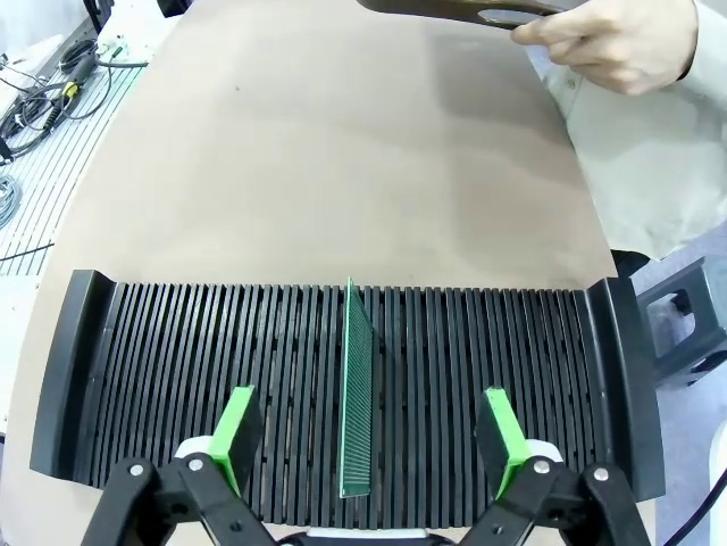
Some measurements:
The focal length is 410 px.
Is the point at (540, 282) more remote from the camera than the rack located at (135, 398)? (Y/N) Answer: Y
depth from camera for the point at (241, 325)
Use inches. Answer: It's 11.9 in away.
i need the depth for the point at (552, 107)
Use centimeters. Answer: 46.0 cm from the camera.
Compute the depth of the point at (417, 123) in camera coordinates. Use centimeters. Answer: Its depth is about 43.6 cm.
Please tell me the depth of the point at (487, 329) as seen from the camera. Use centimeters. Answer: It's about 30.3 cm away.
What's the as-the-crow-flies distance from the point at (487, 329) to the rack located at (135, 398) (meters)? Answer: 0.279 m
